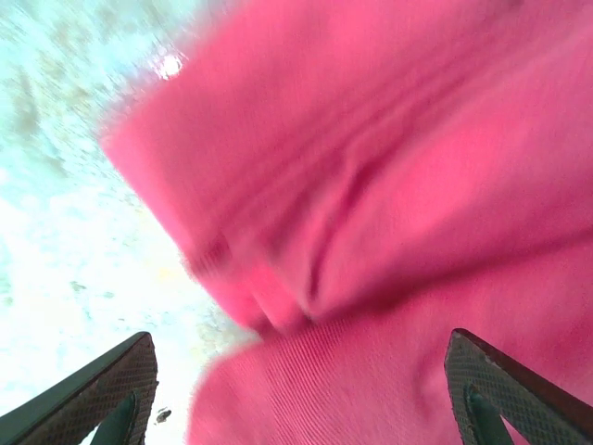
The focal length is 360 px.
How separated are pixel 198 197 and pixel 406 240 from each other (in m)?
0.079

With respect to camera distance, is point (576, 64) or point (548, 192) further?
point (548, 192)

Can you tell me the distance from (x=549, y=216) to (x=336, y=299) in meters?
0.089

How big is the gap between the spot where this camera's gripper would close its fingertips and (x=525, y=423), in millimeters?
51

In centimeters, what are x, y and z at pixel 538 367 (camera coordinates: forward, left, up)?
(16.4, -11.1, -6.5)

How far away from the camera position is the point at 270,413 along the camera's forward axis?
167mm

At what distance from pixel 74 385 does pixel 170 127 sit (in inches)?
3.11

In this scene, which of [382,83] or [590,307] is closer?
[382,83]

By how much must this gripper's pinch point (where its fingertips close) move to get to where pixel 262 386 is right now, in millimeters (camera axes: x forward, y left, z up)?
(69, 16, -40)

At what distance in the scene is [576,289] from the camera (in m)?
0.151

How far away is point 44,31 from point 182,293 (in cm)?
10.4

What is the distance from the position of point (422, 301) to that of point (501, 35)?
0.330 feet

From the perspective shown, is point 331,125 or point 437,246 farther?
point 437,246

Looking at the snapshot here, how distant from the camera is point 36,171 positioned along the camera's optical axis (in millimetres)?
125

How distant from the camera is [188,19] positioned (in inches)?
3.96

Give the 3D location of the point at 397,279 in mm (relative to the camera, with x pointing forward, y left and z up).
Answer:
(151, -42, -22)

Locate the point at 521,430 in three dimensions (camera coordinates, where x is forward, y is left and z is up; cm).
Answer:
(6.4, -4.0, -3.6)

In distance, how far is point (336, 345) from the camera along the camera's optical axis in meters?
0.157

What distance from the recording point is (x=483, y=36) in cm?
10.5

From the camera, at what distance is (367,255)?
0.463 feet

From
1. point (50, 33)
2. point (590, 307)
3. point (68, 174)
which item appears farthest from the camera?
point (590, 307)

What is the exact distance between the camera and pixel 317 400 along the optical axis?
161mm

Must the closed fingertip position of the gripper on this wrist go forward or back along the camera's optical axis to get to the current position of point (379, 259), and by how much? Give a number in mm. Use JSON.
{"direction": "forward", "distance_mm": 47}

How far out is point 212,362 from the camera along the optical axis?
0.183 meters

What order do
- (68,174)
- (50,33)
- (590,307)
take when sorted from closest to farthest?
(50,33) → (68,174) → (590,307)

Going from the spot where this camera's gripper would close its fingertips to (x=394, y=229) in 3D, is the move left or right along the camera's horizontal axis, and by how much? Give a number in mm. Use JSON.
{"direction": "right", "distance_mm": 36}

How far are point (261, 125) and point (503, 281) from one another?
0.118 m
